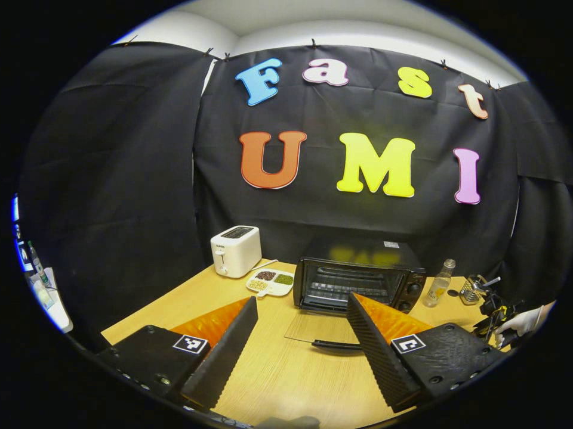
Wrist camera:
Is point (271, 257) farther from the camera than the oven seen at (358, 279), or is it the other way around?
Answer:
Point (271, 257)
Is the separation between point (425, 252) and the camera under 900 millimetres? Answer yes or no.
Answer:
Yes
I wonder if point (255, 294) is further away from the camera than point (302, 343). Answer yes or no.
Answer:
Yes
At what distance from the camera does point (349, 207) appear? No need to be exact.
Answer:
689 millimetres
